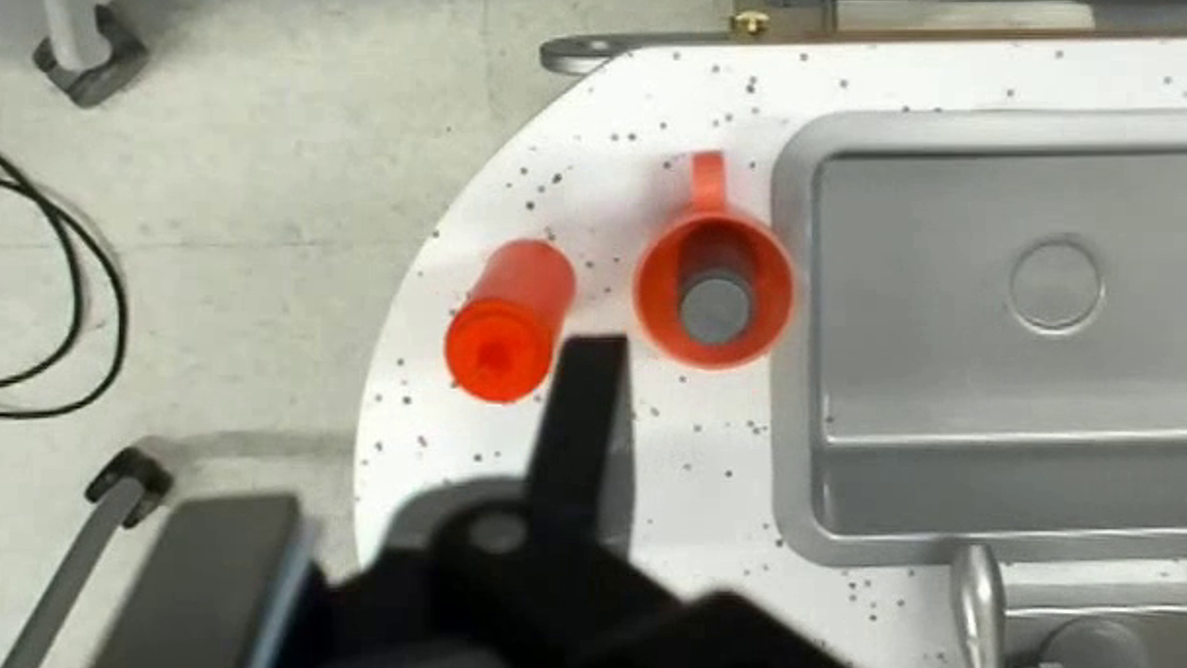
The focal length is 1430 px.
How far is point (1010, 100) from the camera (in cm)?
52.7
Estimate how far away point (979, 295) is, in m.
0.616
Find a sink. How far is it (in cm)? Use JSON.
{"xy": [1096, 129], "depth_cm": 53.1}
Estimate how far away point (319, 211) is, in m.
1.099
